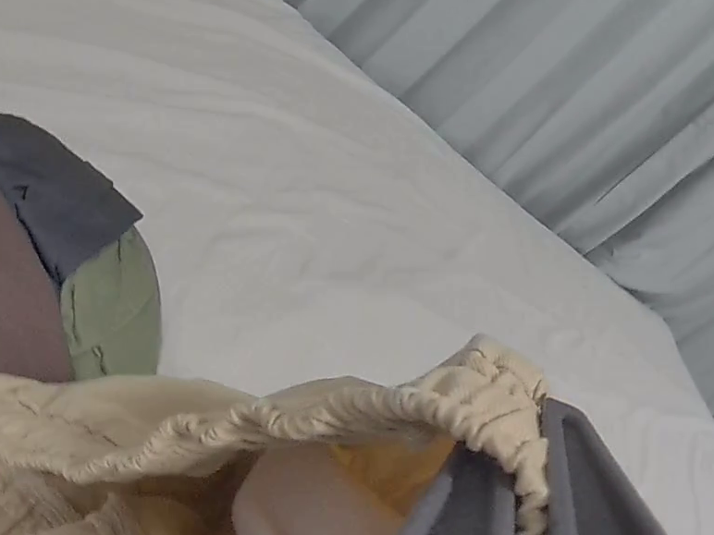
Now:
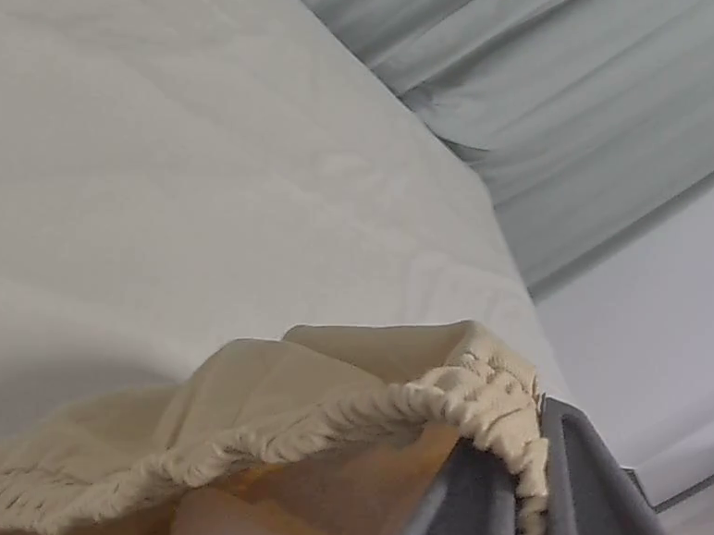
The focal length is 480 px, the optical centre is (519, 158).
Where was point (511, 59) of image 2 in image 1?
[684, 207]
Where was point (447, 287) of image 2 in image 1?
[658, 439]
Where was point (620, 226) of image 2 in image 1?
out of view
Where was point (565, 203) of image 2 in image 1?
out of view
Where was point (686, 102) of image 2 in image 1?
out of view
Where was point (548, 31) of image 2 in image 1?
out of view
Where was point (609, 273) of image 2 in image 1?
out of view
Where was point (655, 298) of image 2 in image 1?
out of view
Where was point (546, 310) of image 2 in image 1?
out of view
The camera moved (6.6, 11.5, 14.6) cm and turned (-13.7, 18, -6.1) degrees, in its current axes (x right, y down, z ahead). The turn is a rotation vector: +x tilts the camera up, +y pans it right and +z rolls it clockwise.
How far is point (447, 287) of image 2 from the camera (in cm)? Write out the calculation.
In image 1: (658, 439)
Lens distortion: too large to triangulate
Depth ≈ 86.3 cm
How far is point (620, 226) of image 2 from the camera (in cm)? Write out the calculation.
In image 1: out of view, so can't triangulate
Depth ≈ 210.1 cm
